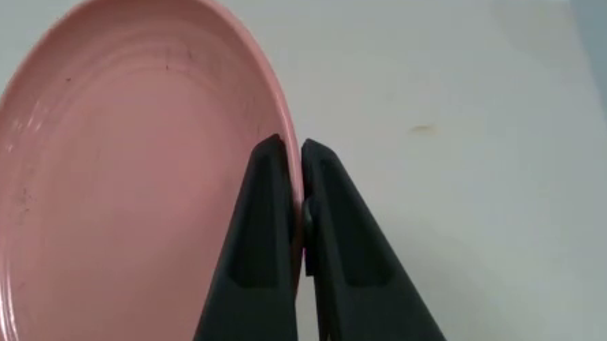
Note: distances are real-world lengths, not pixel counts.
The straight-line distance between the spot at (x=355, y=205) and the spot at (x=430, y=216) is 0.25 meters.
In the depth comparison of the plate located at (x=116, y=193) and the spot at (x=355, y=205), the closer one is the spot at (x=355, y=205).
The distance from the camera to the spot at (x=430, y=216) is 0.33 meters.
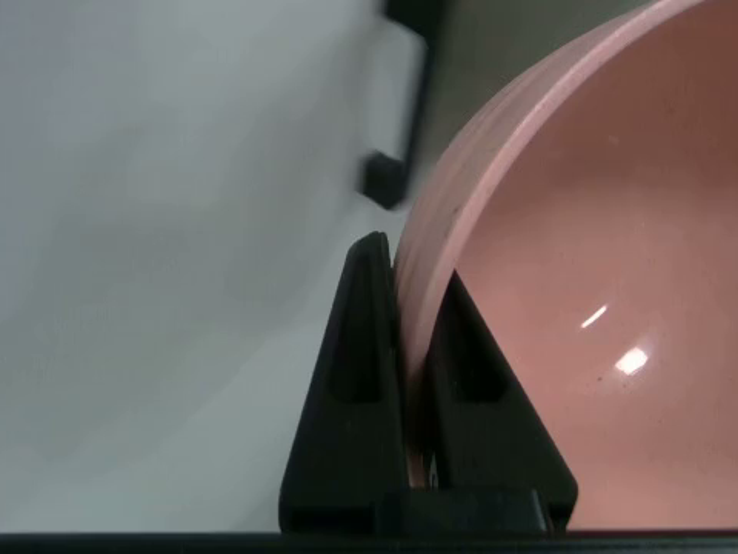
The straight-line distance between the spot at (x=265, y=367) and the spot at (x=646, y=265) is 0.17 meters.
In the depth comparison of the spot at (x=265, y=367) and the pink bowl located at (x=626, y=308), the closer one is the pink bowl located at (x=626, y=308).
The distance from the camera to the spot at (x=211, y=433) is 0.25 meters.
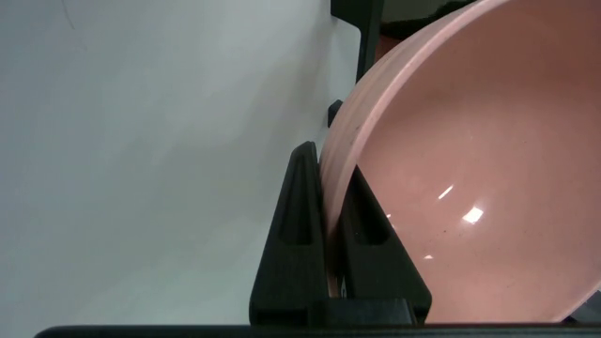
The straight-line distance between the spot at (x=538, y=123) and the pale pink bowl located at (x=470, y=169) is 0.04 meters.
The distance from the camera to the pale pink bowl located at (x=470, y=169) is 0.16 meters.
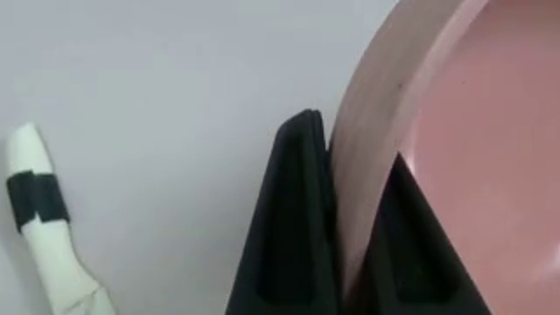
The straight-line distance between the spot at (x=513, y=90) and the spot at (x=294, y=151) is 0.07 meters.
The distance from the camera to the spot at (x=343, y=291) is 0.08 meters.
